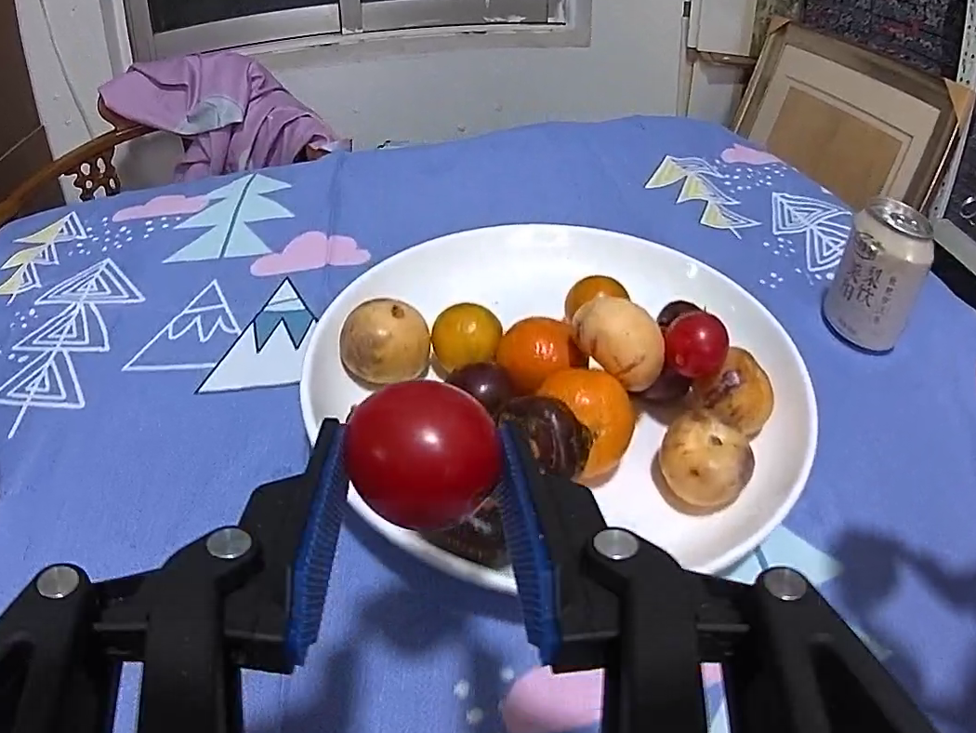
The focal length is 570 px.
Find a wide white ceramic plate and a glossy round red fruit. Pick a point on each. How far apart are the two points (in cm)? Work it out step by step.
Wide white ceramic plate: pixel (755, 521), depth ≈ 18.7 cm
Glossy round red fruit: pixel (425, 456), depth ≈ 10.4 cm
Gap across the image ≈ 14.5 cm
Depth gap = 18.7 − 10.4 = 8.3 cm
Straight-line distance = √(gap across the image² + depth gap²) = √(14.5² + 8.3²) = 16.7 cm
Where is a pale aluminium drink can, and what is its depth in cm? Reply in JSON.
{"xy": [877, 274], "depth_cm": 27.2}
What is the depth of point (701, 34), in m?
1.274
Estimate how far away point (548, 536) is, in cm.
8.2
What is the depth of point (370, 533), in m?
0.231
